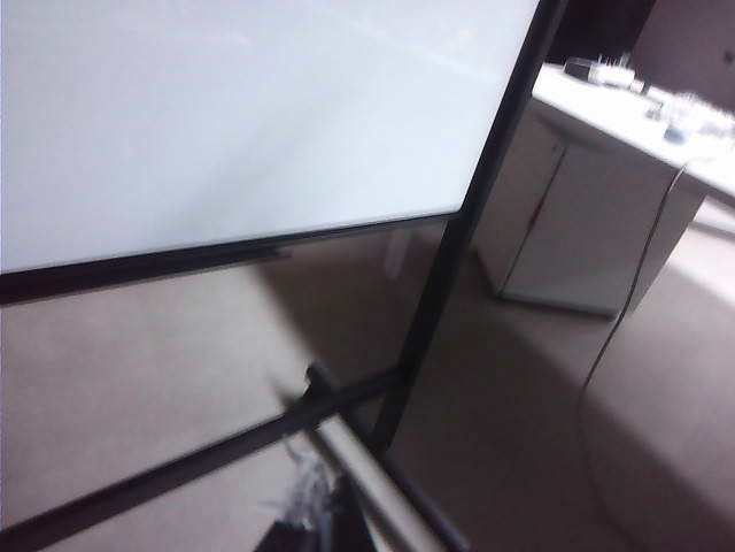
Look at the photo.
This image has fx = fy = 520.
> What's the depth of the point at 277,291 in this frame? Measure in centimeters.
161.6cm.
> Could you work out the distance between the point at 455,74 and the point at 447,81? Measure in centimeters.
1.3cm.
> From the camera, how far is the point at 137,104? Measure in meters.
0.408m.
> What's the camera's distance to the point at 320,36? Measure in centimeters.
47.5cm.
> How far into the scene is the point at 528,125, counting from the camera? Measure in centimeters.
168.0cm.
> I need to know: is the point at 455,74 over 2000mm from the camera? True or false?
False.
